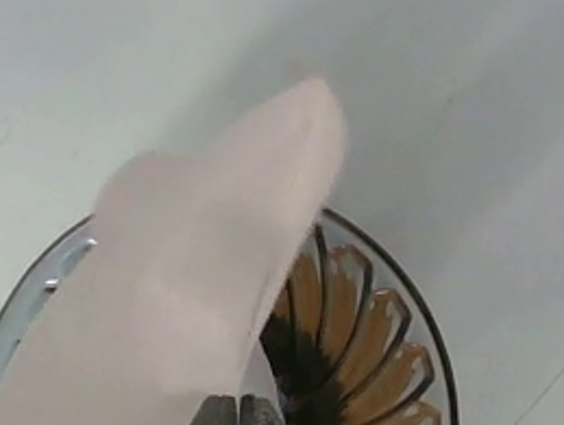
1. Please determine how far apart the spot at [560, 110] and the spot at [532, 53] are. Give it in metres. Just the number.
0.029
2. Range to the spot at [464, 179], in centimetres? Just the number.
39.2
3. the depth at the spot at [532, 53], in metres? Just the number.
0.400
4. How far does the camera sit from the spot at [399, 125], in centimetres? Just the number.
39.9
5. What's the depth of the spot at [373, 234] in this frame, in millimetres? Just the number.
392
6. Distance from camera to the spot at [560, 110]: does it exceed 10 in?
yes
